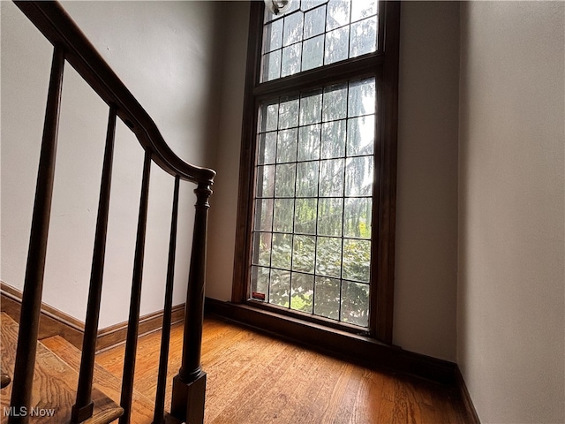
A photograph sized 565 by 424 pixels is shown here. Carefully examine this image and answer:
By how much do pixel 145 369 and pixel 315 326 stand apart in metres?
1.11

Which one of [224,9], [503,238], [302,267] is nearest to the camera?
[503,238]

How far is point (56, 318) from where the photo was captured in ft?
4.46

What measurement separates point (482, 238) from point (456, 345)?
2.51 ft

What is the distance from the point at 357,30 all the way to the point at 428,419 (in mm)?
2547

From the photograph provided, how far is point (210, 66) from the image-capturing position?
241cm

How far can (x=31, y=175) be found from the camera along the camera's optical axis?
1294 mm

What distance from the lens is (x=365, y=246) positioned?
5.81 feet

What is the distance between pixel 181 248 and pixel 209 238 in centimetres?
32

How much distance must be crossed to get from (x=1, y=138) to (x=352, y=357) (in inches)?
91.3

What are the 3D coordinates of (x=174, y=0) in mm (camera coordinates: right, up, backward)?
(-915, 1789, -2061)

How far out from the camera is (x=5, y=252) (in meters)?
1.22

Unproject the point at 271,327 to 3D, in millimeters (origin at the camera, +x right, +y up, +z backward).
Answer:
(-88, -918, -1939)

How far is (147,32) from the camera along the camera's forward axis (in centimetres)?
187

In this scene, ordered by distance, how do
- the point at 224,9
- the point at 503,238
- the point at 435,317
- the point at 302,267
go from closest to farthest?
the point at 503,238 < the point at 435,317 < the point at 302,267 < the point at 224,9

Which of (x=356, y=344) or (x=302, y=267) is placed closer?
(x=356, y=344)

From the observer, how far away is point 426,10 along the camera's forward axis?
164cm

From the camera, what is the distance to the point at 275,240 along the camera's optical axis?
2158 millimetres

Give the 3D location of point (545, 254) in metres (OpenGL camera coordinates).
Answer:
(0.65, -0.11, -0.60)

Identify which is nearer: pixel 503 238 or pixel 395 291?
pixel 503 238

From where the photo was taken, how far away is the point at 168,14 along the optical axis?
2012mm

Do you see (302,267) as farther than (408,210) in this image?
Yes

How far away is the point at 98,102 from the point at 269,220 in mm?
1462
